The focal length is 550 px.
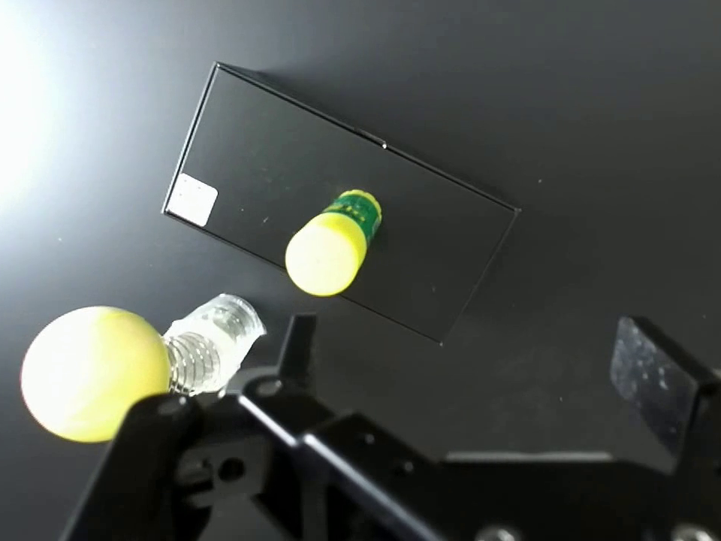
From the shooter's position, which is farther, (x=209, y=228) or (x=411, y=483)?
(x=209, y=228)

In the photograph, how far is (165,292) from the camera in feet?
1.484

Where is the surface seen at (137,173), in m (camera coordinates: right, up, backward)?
(-0.171, 0.075, -0.426)

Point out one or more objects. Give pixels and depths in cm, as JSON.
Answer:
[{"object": "glue stick", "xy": [335, 238], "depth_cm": 22.4}, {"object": "box", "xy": [258, 143], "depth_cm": 33.0}]

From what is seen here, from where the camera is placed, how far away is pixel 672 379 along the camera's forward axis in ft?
0.426

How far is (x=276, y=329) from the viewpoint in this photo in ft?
1.479

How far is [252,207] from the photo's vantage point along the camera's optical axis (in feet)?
1.121

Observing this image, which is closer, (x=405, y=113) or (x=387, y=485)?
(x=387, y=485)

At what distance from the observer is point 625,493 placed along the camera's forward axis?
0.087 m

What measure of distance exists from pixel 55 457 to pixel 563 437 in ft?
1.494

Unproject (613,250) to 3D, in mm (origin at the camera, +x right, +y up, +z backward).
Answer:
(184, 14, -399)

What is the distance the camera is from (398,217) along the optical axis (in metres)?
0.333

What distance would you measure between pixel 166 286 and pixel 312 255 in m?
0.264

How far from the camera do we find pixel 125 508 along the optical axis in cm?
8.2

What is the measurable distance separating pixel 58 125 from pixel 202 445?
1.309 feet

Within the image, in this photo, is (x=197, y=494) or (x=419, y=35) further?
(x=419, y=35)

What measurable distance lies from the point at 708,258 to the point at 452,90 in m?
0.219

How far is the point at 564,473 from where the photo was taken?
0.092 meters
